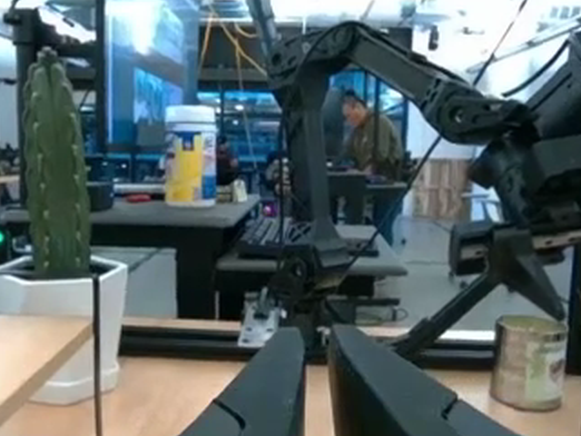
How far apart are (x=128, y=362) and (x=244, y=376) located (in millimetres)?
716

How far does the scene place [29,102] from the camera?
24.14 inches

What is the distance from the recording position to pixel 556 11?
458.3 centimetres

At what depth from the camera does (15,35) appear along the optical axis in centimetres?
114.6

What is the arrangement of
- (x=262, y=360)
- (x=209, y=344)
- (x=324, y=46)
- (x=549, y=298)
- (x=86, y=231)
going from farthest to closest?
(x=209, y=344) → (x=324, y=46) → (x=86, y=231) → (x=549, y=298) → (x=262, y=360)

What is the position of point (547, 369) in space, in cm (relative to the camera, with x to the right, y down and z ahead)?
(28.2, 16.7, 65.5)

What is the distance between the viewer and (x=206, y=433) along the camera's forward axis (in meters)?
0.065

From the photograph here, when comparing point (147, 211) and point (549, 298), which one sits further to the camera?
point (147, 211)

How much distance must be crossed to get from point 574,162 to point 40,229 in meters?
0.519

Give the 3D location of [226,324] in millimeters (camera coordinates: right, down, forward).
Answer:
(-100, 162, 887)

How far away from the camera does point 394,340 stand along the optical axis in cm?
80.5

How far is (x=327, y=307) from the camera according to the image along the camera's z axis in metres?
0.815

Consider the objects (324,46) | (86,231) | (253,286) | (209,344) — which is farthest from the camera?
(253,286)

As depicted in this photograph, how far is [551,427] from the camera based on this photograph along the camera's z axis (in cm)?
61.1

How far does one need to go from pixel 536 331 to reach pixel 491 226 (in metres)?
0.203

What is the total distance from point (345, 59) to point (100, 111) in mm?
531

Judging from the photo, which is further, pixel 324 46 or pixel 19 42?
pixel 19 42

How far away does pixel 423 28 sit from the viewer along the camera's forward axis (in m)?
4.867

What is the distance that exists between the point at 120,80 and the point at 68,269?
0.584 metres

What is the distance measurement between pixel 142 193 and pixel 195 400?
0.850 metres

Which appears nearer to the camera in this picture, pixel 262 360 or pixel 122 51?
pixel 262 360

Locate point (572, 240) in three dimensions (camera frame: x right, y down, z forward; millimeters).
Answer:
(247, 20, 528)

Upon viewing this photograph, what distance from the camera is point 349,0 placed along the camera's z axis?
4.836 meters
